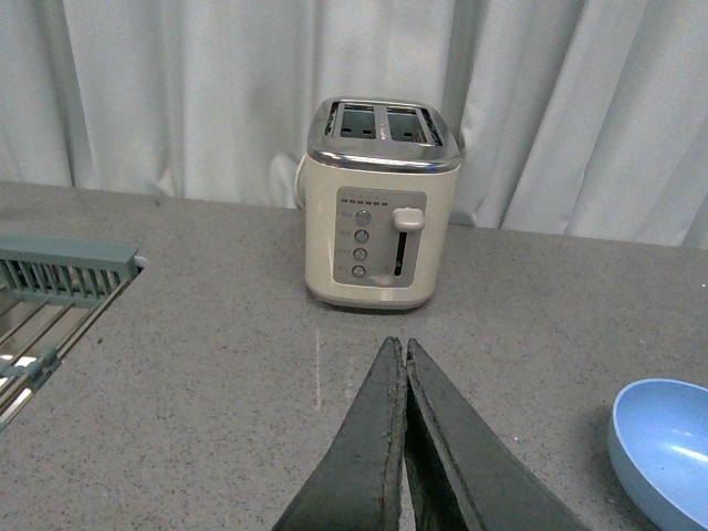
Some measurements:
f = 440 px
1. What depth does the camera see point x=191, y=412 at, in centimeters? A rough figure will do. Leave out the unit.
38
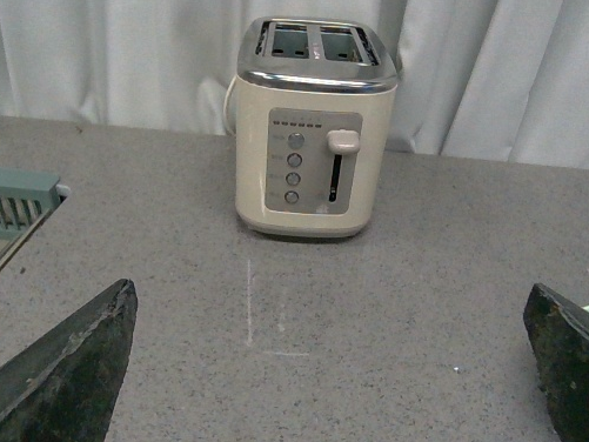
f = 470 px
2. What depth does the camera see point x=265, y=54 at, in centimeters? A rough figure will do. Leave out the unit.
45
